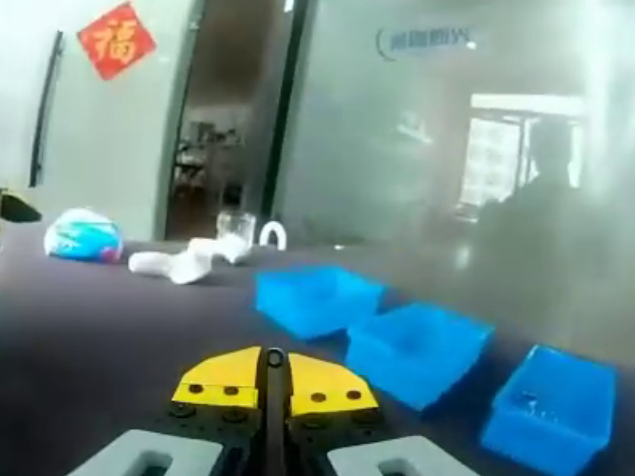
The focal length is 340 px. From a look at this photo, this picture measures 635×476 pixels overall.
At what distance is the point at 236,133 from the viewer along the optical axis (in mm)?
1329

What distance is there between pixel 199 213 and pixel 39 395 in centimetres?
164.4

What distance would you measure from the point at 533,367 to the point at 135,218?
1.752 metres

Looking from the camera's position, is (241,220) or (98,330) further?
(241,220)

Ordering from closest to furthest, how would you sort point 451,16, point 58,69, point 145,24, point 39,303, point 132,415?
point 132,415 → point 39,303 → point 451,16 → point 58,69 → point 145,24

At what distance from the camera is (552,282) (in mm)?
470

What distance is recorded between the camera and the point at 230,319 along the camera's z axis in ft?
1.393

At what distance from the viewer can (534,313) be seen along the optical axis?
49.1 centimetres

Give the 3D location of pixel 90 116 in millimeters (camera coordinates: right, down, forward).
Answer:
(-1099, -567, 1307)

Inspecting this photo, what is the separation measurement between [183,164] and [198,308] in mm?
1416

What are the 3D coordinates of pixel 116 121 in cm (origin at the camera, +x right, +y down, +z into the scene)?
(-99.0, -55.8, 139.3)

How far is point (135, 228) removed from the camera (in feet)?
5.224

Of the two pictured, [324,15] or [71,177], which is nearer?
[324,15]

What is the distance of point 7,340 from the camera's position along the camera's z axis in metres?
0.217

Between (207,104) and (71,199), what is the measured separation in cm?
84.4

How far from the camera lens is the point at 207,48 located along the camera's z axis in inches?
56.49

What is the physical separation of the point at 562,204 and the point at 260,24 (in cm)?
120.6

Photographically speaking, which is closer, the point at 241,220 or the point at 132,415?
the point at 132,415

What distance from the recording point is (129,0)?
47.83 inches

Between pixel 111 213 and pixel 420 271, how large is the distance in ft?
4.978

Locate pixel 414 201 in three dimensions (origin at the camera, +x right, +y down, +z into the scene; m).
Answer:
(0.196, -0.070, 0.666)

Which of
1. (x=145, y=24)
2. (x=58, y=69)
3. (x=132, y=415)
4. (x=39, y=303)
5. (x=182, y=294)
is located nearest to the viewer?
(x=132, y=415)

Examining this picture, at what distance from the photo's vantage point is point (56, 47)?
1073 millimetres
